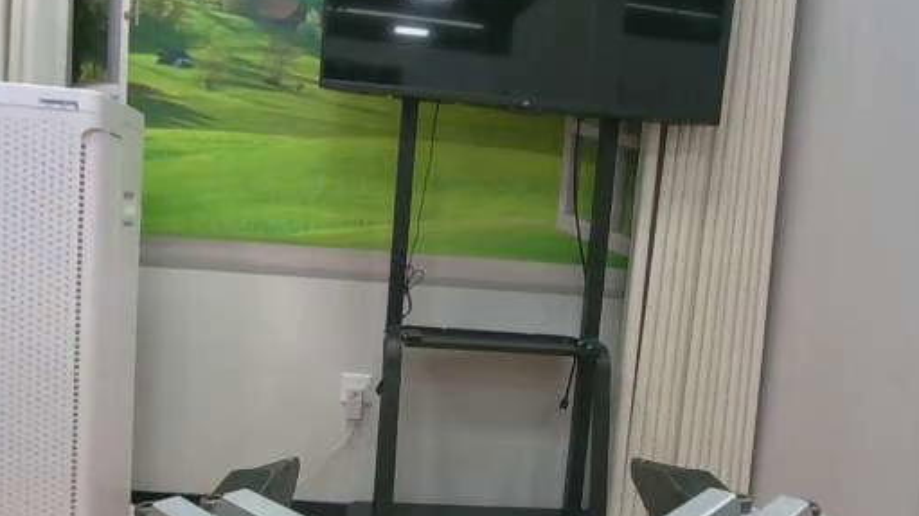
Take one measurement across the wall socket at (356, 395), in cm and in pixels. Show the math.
True size ~ 13.3 cm
Opposite edges: (356, 373), (356, 421)
Size in the image = 421 - 373 = 48 px
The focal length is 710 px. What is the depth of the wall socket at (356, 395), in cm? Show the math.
Distance = focal length * true size / size in the image = 710 * 13.3 / 48 = 196.7 cm
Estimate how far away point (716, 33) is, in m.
1.662
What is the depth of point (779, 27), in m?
1.761
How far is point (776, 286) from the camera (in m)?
1.858
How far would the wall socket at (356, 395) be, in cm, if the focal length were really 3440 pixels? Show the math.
Distance = focal length * true size / size in the image = 3440 * 13.3 / 48 = 953.2 cm
